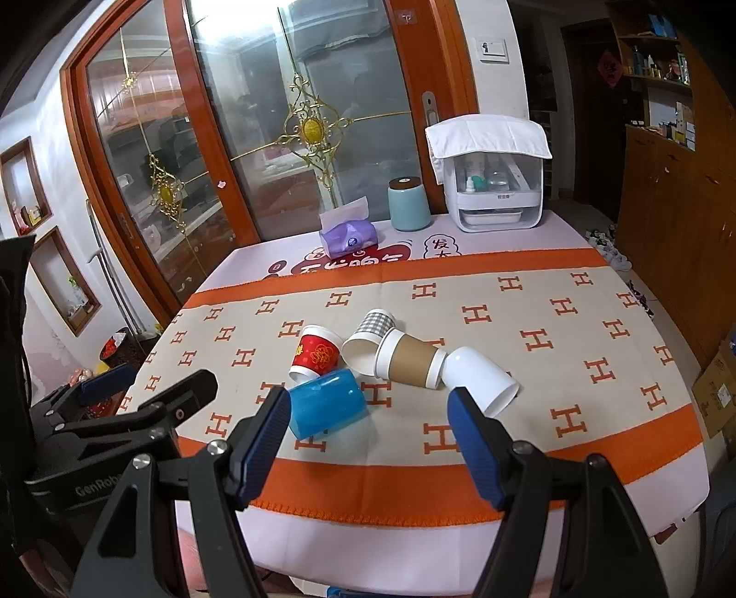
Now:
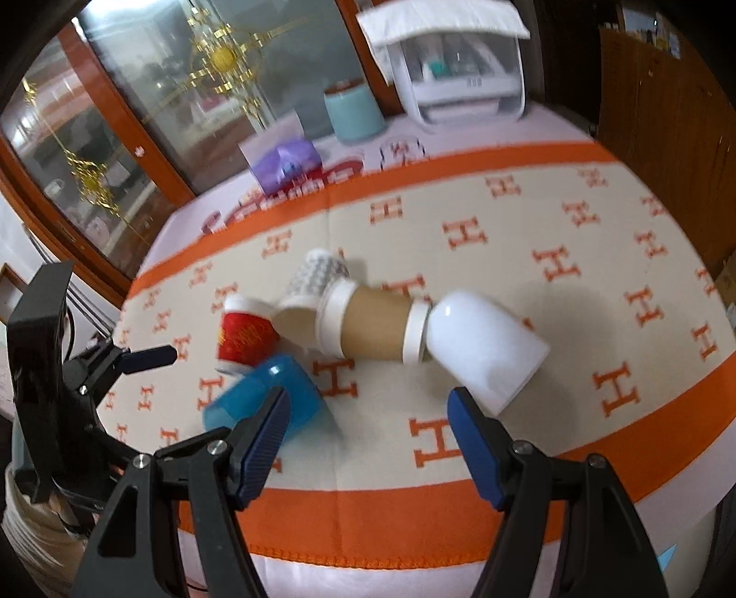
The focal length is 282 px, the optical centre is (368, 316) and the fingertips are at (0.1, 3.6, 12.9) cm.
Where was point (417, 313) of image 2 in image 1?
[439, 356]
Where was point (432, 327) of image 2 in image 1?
[446, 366]
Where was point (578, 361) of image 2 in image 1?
[541, 400]
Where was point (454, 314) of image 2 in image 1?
[461, 360]
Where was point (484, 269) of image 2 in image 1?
[485, 338]
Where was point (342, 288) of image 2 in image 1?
[394, 334]
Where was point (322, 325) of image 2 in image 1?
[378, 356]
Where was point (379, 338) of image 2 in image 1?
[413, 368]
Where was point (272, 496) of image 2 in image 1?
[313, 467]
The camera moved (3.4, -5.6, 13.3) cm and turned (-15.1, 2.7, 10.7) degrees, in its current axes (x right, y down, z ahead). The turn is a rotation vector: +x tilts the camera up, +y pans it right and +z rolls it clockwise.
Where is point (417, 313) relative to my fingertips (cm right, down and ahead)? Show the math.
Same point in image 1: (439, 356)
Lens distortion: small
With the camera's turn undone = (439, 356) rotated by (15.1, -2.7, -10.7) degrees = (424, 269)
Disparity in y = 269 - 313 = -44 px
Pixels from centre = 269 - 316 = -47 px
Depth = (focal length * move down - pixels from centre * move ahead) / disparity = (282 * (-5.6) - (-47) * 13.3) / (-44) = (-1579.2 - (-625.1)) / (-44) = -954.1 / (-44) = 21.7 cm
Right of the camera = (x - centre x) * depth / focal length = (417 - 368) * 21.7 / 282 = 3.8 cm
Down from the camera = (y - centre y) * depth / focal length = (313 - 316) * 21.7 / 282 = -0.2 cm
From the fingertips = (right, down, depth) - fingertips = (3.8, -0.2, 21.7) - (0.1, 3.6, 12.9) = (3.7, -3.8, 8.8) cm
Would the fingertips close on that exact spot? no
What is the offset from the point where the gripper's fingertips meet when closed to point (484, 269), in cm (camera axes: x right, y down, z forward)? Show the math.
Same point in image 1: (485, 338)
Lens distortion: too large to triangulate
Depth ≈ 27.0 cm
Right of the camera ≈ 11.8 cm
Down from the camera ≈ -4.8 cm
From the fingertips = (right, down, depth) - fingertips = (11.8, -4.8, 27.0) - (0.1, 3.6, 12.9) = (11.7, -8.4, 14.1) cm
Would the fingertips close on that exact spot? no
